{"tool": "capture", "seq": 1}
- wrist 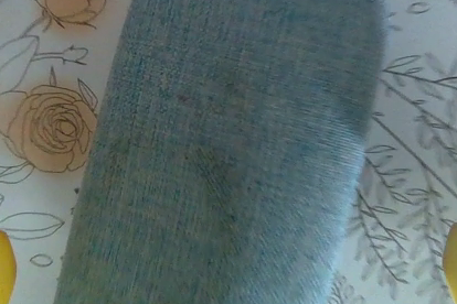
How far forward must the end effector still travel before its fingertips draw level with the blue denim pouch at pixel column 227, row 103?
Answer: 1 centimeter
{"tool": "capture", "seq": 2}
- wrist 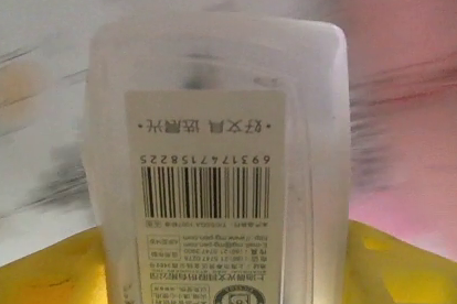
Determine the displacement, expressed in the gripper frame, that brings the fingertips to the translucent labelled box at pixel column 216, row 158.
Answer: Left: 0 centimeters, up: 3 centimeters, back: 1 centimeter
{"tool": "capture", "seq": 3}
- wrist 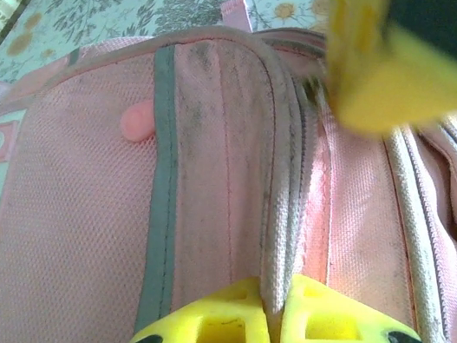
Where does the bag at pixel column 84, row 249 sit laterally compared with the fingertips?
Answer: Left: 7 centimeters
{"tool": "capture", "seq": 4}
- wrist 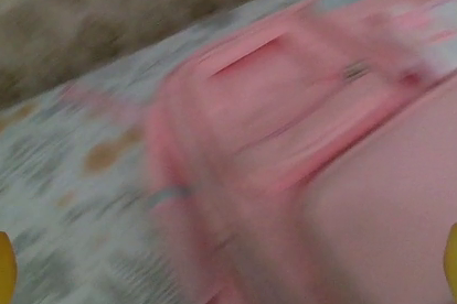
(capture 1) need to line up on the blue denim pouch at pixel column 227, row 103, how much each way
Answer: Left: 0 centimeters, up: 3 centimeters
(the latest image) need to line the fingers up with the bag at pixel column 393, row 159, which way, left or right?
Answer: Right
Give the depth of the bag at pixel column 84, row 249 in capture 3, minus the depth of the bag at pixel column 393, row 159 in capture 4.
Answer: -9 centimeters
